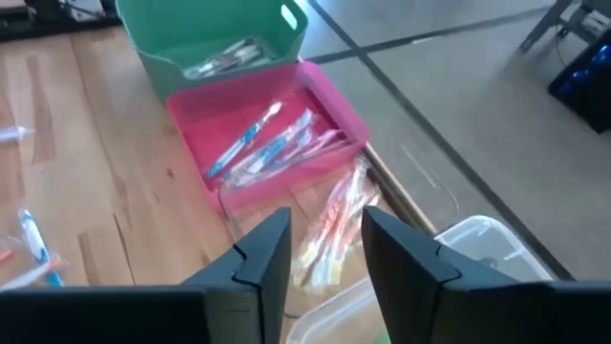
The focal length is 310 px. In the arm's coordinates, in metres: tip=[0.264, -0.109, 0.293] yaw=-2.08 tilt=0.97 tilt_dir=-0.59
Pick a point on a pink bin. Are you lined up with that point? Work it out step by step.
Pink bin: at (215, 110)
Spot straight below the gripper: (281, 336)
Offset right in the image ~ -0.124 m
Offset up in the image ~ 0.321 m
Image right, in the arm's axes = (cos(yaw), sin(yaw)) = (cos(-2.08), sin(-2.08)) = (-0.487, -0.873)
Image up, in the arm's axes = (-sin(yaw), cos(yaw)) = (0.873, -0.487)
Move = offset right * image right + offset up * image up = -0.124 * (-0.487, -0.873) + 0.321 * (0.873, -0.487) = (0.341, -0.048) m
Target = tip + move = (0.264, -0.109) + (0.341, -0.048) = (0.605, -0.157) m
Length of the move = sqrt(0.341**2 + (-0.048)**2) = 0.344 m
Lined up (within 0.02 m)? 0.344 >= 0.02, so no
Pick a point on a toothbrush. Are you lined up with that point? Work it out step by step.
Toothbrush: at (274, 108)
Spot straight below the gripper: (281, 336)
Offset right in the image ~ -0.029 m
Offset up in the image ~ 0.341 m
Image right, in the arm's axes = (cos(yaw), sin(yaw)) = (cos(-2.08), sin(-2.08)) = (-0.487, -0.873)
Image up, in the arm's axes = (-sin(yaw), cos(yaw)) = (0.873, -0.487)
Move = offset right * image right + offset up * image up = -0.029 * (-0.487, -0.873) + 0.341 * (0.873, -0.487) = (0.312, -0.141) m
Target = tip + move = (0.264, -0.109) + (0.312, -0.141) = (0.576, -0.250) m
Length of the move = sqrt(0.312**2 + (-0.141)**2) = 0.342 m
Lined up (within 0.02 m)? 0.342 >= 0.02, so no
